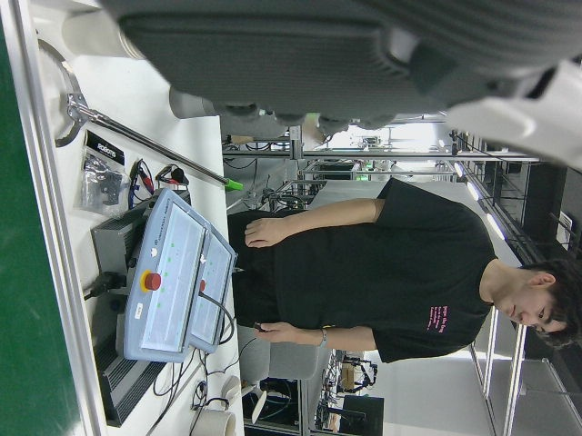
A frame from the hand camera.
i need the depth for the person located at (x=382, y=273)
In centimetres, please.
118
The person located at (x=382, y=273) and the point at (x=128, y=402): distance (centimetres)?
71
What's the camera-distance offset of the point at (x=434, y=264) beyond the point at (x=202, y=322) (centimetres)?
15
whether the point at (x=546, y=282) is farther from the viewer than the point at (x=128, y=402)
yes
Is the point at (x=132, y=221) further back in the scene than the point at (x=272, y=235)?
no
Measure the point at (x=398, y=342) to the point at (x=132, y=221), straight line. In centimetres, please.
86
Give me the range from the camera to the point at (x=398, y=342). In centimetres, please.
124
